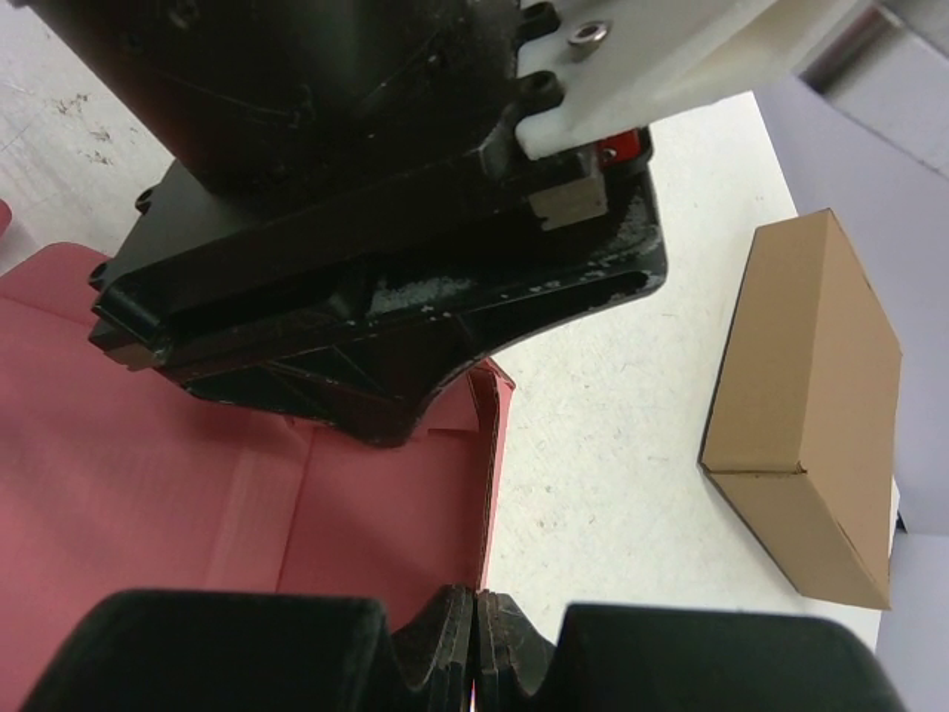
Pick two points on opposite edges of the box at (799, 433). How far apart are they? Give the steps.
Real size ~ 27.5 cm
Opposite edges: (791, 583), (811, 215)
Apparent size = sqrt((811 - 791)**2 + (583 - 215)**2) = 369 px
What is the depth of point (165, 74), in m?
0.072
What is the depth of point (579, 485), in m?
0.301
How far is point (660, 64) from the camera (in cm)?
6.8
